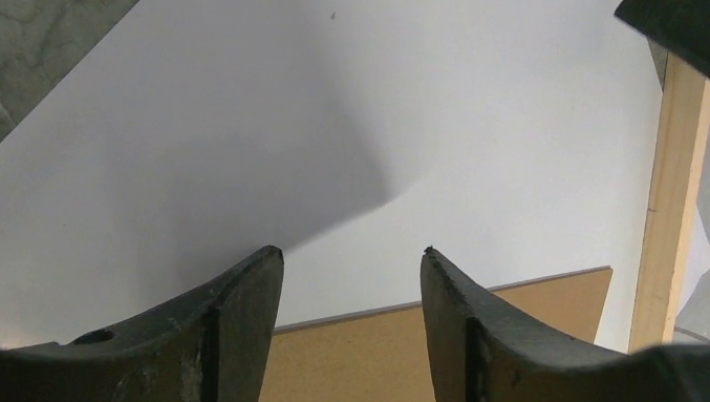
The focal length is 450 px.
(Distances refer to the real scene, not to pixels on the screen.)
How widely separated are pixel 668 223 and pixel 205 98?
27.7cm

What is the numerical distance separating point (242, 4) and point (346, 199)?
0.232ft

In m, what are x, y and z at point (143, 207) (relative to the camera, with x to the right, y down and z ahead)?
(-0.059, 0.002, 0.128)

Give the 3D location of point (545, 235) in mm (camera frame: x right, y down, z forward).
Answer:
(97, 18, 228)

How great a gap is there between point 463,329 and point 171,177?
9.1 cm

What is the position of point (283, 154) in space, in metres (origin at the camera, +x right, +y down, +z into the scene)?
(-0.023, -0.015, 0.145)

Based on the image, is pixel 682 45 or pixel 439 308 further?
pixel 682 45

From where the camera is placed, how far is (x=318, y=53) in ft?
0.465

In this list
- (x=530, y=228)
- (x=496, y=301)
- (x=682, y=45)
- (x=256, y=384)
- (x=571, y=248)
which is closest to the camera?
(x=496, y=301)

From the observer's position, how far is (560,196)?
8.93 inches

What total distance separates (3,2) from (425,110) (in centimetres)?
12.5

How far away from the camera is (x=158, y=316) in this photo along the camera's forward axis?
8.8 centimetres

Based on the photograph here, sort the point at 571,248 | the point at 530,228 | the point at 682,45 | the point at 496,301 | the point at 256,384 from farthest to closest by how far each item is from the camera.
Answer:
the point at 571,248, the point at 530,228, the point at 682,45, the point at 256,384, the point at 496,301

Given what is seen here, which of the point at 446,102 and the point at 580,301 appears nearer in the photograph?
the point at 446,102

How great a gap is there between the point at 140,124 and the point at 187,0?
35 mm

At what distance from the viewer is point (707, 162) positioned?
302 millimetres

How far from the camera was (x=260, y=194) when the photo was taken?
14.5 cm

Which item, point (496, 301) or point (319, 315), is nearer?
point (496, 301)

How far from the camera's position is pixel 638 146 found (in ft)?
0.827

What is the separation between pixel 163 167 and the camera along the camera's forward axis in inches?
5.03

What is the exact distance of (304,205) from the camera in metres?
0.154

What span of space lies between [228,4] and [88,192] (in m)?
0.063

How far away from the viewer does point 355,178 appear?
0.161 m
